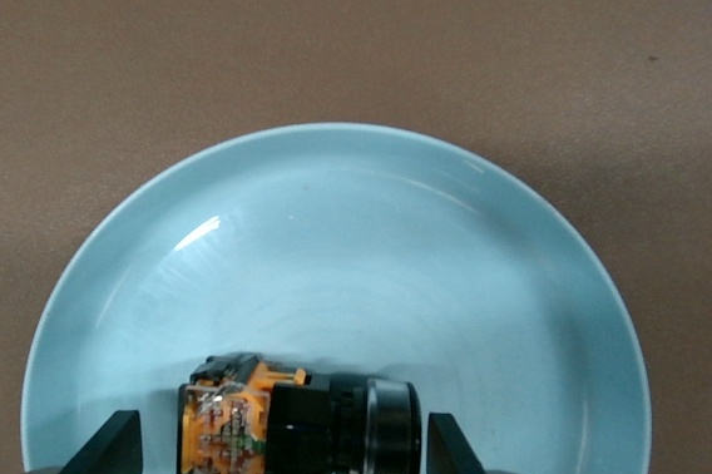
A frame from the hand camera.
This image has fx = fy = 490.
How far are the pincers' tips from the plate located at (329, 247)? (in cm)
6.8 centimetres

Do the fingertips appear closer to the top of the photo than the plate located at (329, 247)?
no

